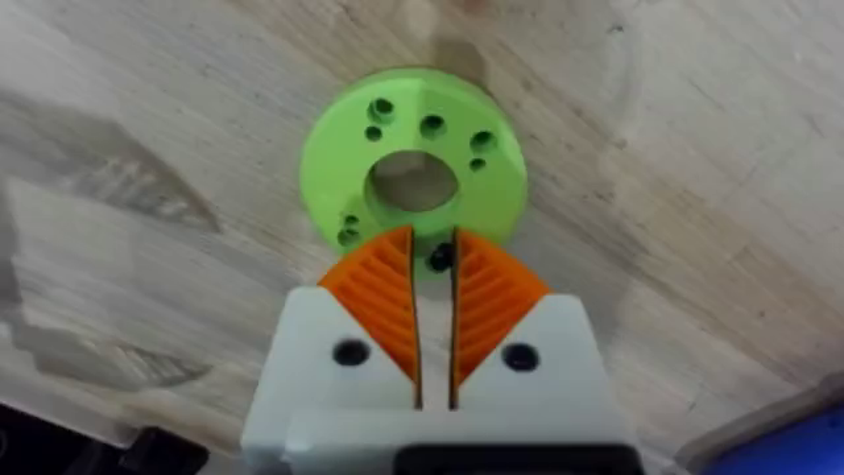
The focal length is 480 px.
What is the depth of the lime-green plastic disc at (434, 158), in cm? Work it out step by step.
Real span: about 8.4 cm
Edges: (302, 189), (516, 140)
Span in pixels = sqrt((516 - 302)^2 + (189 - 140)^2) = 220 px
Distance from the camera = focal length * real span / span in pixels = 480 * 8.4 / 220 = 18.3 cm
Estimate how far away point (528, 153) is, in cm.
19.8
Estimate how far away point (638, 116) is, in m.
0.189
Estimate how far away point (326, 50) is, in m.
0.179
